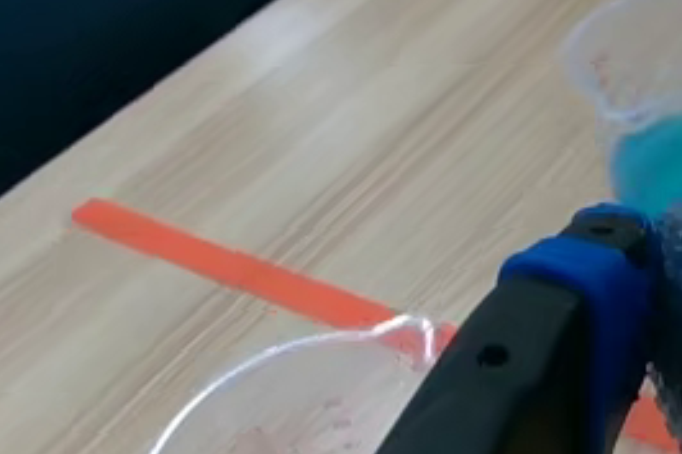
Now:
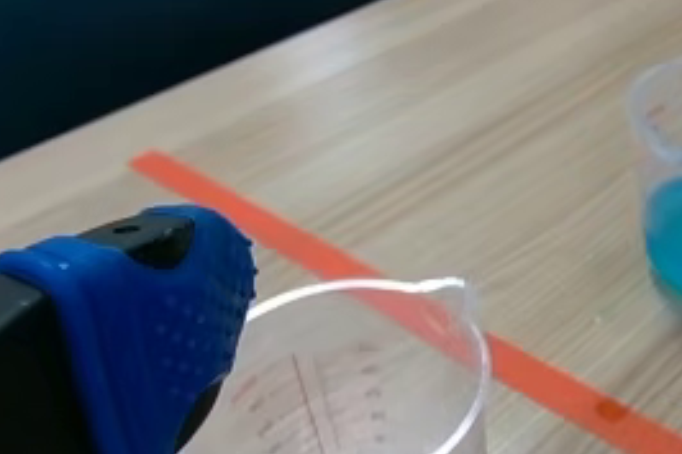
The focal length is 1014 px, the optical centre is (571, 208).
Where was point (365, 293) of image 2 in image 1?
[316, 346]
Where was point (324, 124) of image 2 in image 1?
[262, 134]
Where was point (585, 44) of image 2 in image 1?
out of view
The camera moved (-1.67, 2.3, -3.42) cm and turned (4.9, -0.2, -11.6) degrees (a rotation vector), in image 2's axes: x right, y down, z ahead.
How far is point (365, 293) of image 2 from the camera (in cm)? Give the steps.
Same point in image 1: (316, 346)
Lens distortion: small
Corrected for the turn = (316, 346) rotated by (-4.9, 0.2, 11.6) degrees = (285, 380)
Disparity in y = 380 - 293 = 87 px
Pixels from centre = 380 - 208 = 172 px
Depth = (focal length · move down - pixels from centre · move ahead) / disparity = (1014 · 2.3 - 172 · (-3.42)) / 87 = (2332.2 - (-588.24)) / 87 = 2920.44 / 87 = 33.6 cm
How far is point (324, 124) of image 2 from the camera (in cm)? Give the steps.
Same point in image 1: (262, 134)
Lens distortion: small
Corrected for the turn = (262, 134) rotated by (-4.9, 0.2, 11.6) degrees = (280, 160)
Disparity in x = 280 - 324 = -44 px
Pixels from centre = 280 - 571 = -291 px
Depth = (focal length · move right - pixels from centre · move ahead) / disparity = (1014 · (-1.67) - (-291) · (-3.42)) / (-44) = (-1693.38 - 995.22) / (-44) = -2688.6 / (-44) = 61.1 cm
